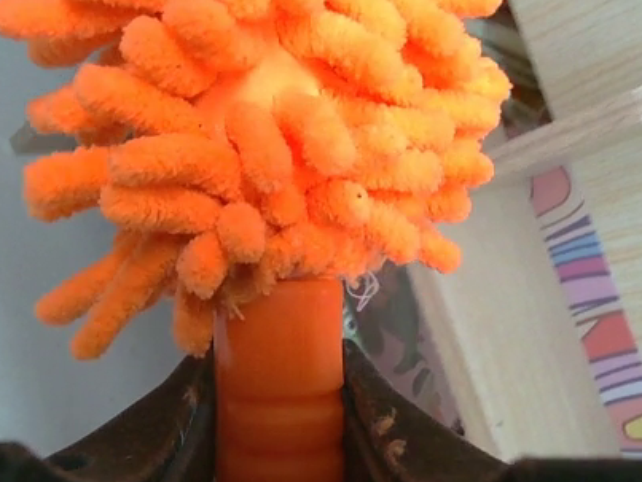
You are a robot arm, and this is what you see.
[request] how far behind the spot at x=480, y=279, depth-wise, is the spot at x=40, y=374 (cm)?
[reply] By about 8.4 cm.
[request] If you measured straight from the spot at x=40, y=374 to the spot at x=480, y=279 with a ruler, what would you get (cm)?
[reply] Straight line: 26.2 cm.
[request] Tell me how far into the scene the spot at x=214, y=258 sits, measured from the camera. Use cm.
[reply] The camera is 9.7 cm from the spot at x=214, y=258.
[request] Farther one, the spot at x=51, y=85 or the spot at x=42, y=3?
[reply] The spot at x=51, y=85 is further.
